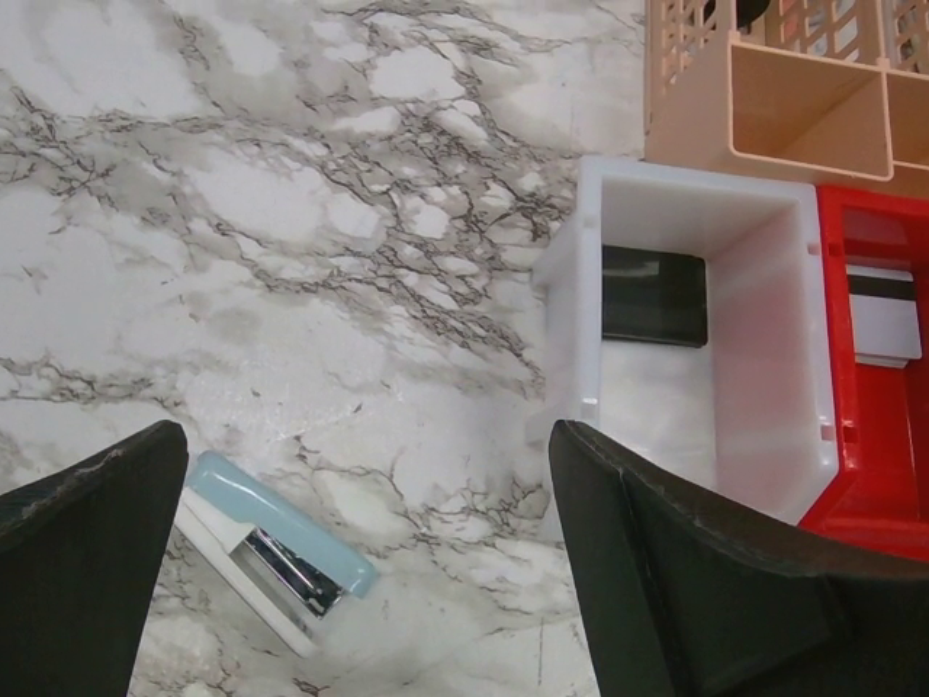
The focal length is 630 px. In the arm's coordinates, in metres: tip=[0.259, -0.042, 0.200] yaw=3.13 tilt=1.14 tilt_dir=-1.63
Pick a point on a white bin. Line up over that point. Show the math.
White bin: pixel (722, 407)
Spot straight below the gripper: (347, 485)
Gap right in the image ≈ 0.208 m
Gap up in the image ≈ 0.041 m
Image right, in the arm's axes = (cos(yaw), sin(yaw)) = (cos(3.13), sin(3.13)) = (-1.000, 0.012)
Image up, in the arm's axes = (-sin(yaw), cos(yaw)) = (-0.012, -1.000)
Move = gap right × image right + gap up × image up = 0.208 × (-1.000, 0.012) + 0.041 × (-0.012, -1.000) = (-0.208, -0.039) m
Goal = tip + move = (0.259, -0.042) + (-0.208, -0.039) = (0.051, -0.081) m
Distance to move = √((-0.208)² + (-0.039)²) = 0.212 m
Lined up already (within 0.02 m)? 0.212 ≥ 0.02, so no
